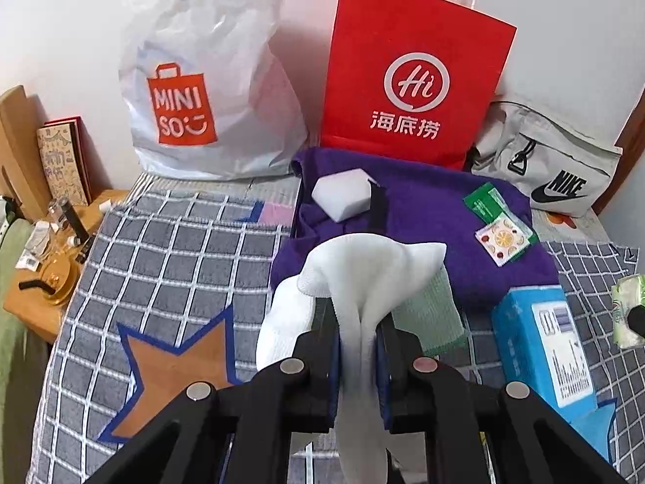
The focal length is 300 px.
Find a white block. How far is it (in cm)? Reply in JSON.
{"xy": [342, 194], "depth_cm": 34.6}
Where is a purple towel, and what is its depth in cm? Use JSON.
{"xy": [427, 209], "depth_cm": 42.1}
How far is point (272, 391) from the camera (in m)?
0.065
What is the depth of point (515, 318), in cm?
27.1
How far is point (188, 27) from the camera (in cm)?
20.8
